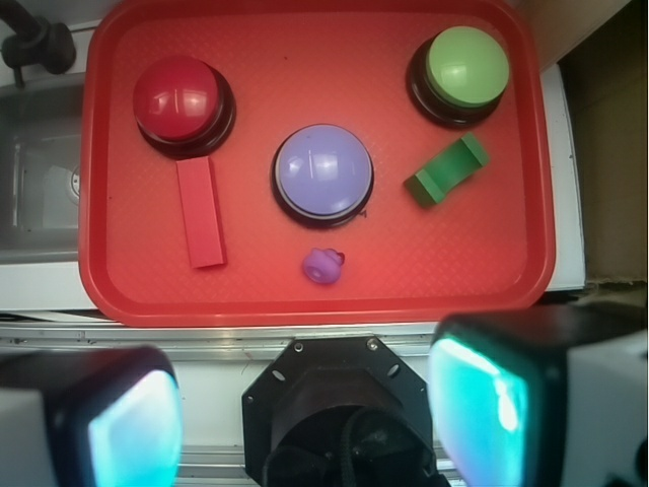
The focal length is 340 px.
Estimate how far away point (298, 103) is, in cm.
31.7
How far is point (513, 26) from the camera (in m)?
0.321
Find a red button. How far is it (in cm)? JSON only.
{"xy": [176, 96], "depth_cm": 27.5}
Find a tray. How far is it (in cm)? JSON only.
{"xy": [302, 63], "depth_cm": 32.0}
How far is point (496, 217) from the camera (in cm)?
31.5
